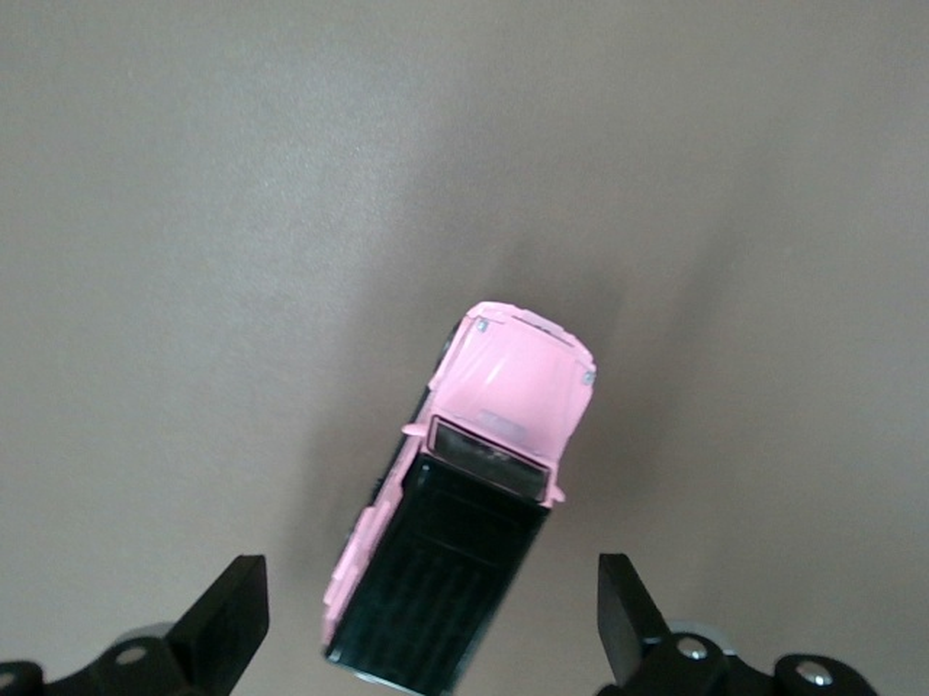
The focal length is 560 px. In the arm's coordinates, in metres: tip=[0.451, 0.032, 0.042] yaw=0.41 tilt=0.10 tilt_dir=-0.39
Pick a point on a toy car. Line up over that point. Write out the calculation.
Toy car: at (462, 512)
Spot straight below the gripper: (433, 566)
Offset right in the picture ≈ 0.009 m
Offset up in the picture ≈ 0.016 m
Picture right, in the arm's axes = (cos(yaw), sin(yaw)) = (cos(0.41), sin(0.41)) = (0.917, 0.399)
Picture up, in the arm's axes = (-sin(yaw), cos(yaw)) = (-0.399, 0.917)
Move = offset right · picture right + offset up · picture up = 0.009 · (0.917, 0.399) + 0.016 · (-0.399, 0.917) = (0.002, 0.018) m
New position = tip + move = (0.451, 0.032) + (0.002, 0.018) = (0.453, 0.050) m
Length of the move = √(0.002² + 0.018²) = 0.018 m
Lined up before moving (within 0.02 m)? 0.018 < 0.02, so yes
